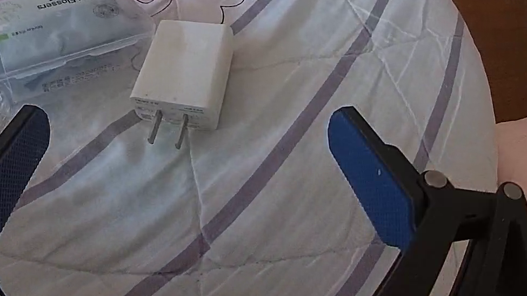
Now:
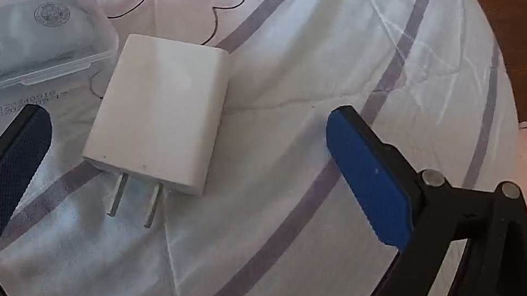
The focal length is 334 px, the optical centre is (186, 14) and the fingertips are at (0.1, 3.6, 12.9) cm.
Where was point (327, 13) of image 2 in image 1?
[307, 4]
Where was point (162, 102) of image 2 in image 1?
[186, 58]
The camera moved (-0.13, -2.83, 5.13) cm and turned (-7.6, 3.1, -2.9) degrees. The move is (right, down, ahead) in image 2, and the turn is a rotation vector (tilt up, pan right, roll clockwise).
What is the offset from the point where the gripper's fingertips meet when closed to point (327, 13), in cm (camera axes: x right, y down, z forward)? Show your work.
Match in image 1: (307, 4)
Lens distortion: small
Corrected for the turn = (307, 4) rotated by (7.6, -3.1, 2.9) degrees = (290, -35)
Parallax in y = -35 - 13 = -48 px
Pixels from centre = -35 - 14 = -49 px
Depth = (focal length × move down - pixels from centre × move ahead) / parallax = (334 × (-2.83) - (-49) × 5.13) / (-48) = (-945.22 - (-251.37)) / (-48) = -693.85 / (-48) = 14.5 cm
Right of the camera ≈ 6.5 cm
Down from the camera ≈ -0.1 cm
Offset = (right, down, depth) - fingertips = (6.5, -0.1, 14.5) - (0.1, 3.6, 12.9) = (6.4, -3.7, 1.6) cm
Between the fingers? no
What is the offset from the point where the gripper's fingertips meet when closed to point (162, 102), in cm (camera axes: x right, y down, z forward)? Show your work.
Match in image 1: (186, 58)
Lens distortion: small
Corrected for the turn = (186, 58) rotated by (7.6, -3.1, 2.9) degrees = (167, 13)
Parallax in y = 13 - 102 = -89 px
Pixels from centre = 13 - 14 = -1 px
Depth = (focal length × move down - pixels from centre × move ahead) / parallax = (334 × (-2.83) - (-1) × 5.13) / (-89) = (-945.22 - (-5.13)) / (-89) = -940.09 / (-89) = 10.6 cm
Right of the camera = (x - centre x) × depth / focal length = (162 - 186) × 10.6 / 334 = -0.8 cm
Down from the camera = (y - centre y) × depth / focal length = (102 - 14) × 10.6 / 334 = 2.8 cm
Offset = (right, down, depth) - fingertips = (-0.8, 2.8, 10.6) - (0.1, 3.6, 12.9) = (-0.9, -0.8, -2.3) cm
Between the fingers? maybe
